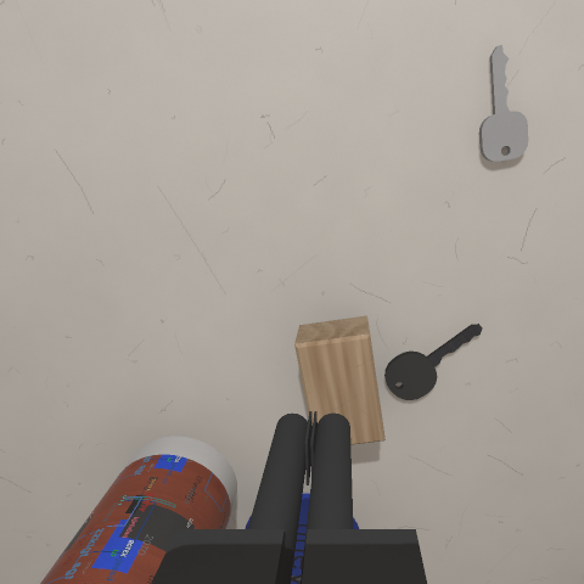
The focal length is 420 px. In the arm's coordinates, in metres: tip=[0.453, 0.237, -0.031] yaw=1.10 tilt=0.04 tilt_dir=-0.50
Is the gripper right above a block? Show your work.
Block: at (341, 375)
Where the gripper would land: (323, 341)
Error right in the picture ≈ 0.007 m
Error up in the picture ≈ -0.016 m
Picture right, in the arm's axes = (cos(yaw), sin(yaw)) = (cos(1.10), sin(1.10)) = (0.454, 0.891)
Picture up, in the arm's axes = (-sin(yaw), cos(yaw)) = (-0.891, 0.454)
Move = error right × picture right + error up × picture up = 0.007 × (0.454, 0.891) + (-0.016) × (-0.891, 0.454) = (0.017, -0.001) m
Goal = tip + move = (0.453, 0.237) + (0.017, -0.001) = (0.470, 0.236) m
Length of the move = √(0.017² + (-0.001)²) = 0.017 m
Lined up (within 0.02 m)? 0.017 < 0.02, so yes
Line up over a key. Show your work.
Key: at (422, 366)
Where the gripper would land: (323, 341)
Error right in the picture ≈ 0.047 m
Error up in the picture ≈ -0.023 m
Picture right, in the arm's axes = (cos(yaw), sin(yaw)) = (cos(1.10), sin(1.10)) = (0.454, 0.891)
Picture up, in the arm's axes = (-sin(yaw), cos(yaw)) = (-0.891, 0.454)
Move = error right × picture right + error up × picture up = 0.047 × (0.454, 0.891) + (-0.023) × (-0.891, 0.454) = (0.042, 0.031) m
Goal = tip + move = (0.453, 0.237) + (0.042, 0.031) = (0.495, 0.268) m
Length of the move = √(0.042² + 0.031²) = 0.052 m
Already lined up (within 0.02 m)? 0.052 ≥ 0.02, so no
